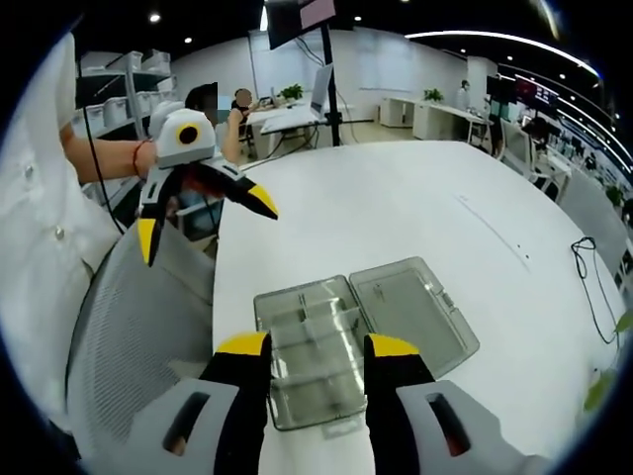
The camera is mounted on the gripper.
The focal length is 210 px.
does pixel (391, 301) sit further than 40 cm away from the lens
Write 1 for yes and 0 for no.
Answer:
0
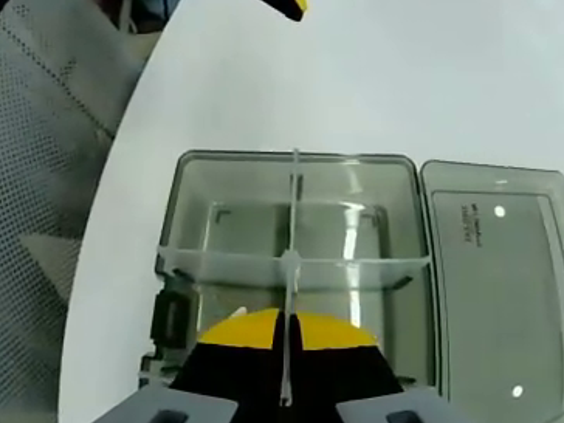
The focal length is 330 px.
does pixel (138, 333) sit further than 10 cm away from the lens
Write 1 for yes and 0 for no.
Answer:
1
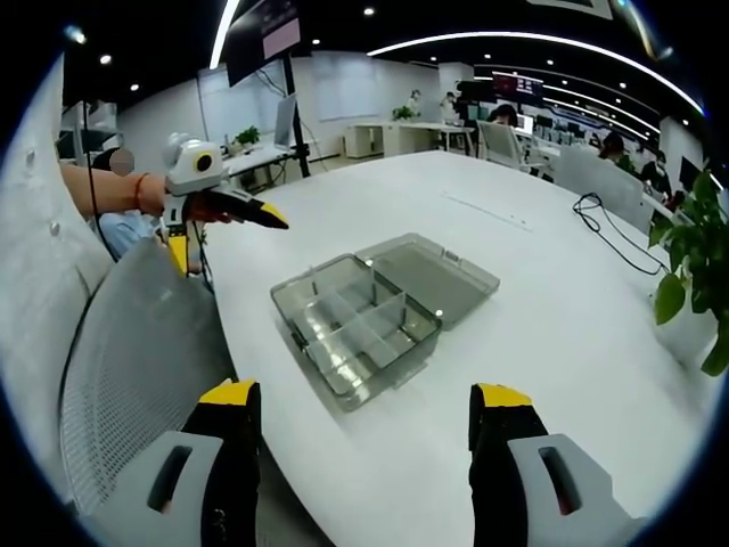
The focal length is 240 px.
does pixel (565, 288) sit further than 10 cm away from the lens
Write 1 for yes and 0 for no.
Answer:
1
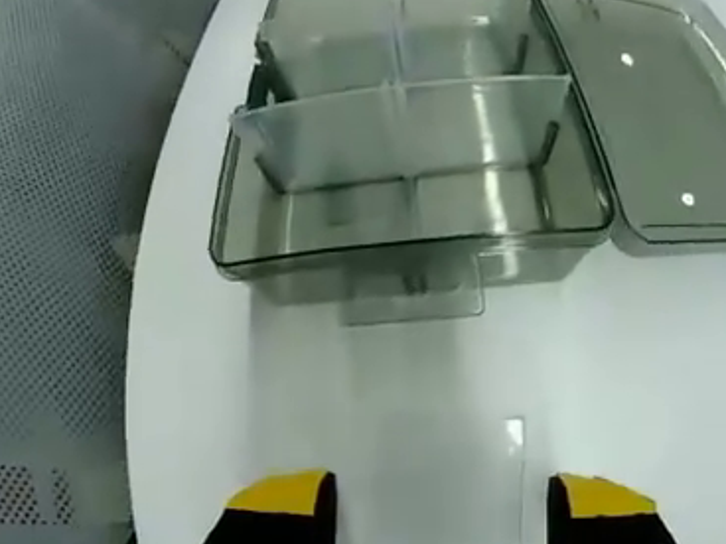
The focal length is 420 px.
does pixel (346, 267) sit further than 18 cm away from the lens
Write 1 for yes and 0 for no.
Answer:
0
